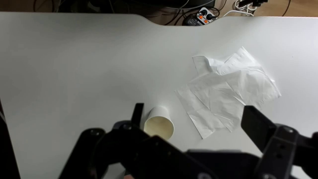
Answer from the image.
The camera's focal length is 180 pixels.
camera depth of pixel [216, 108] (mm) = 613
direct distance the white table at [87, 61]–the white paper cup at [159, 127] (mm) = 311
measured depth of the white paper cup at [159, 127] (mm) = 604
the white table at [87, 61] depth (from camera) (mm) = 574
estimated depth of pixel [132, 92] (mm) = 603
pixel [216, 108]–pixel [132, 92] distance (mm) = 290
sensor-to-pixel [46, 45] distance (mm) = 559
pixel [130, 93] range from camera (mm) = 604
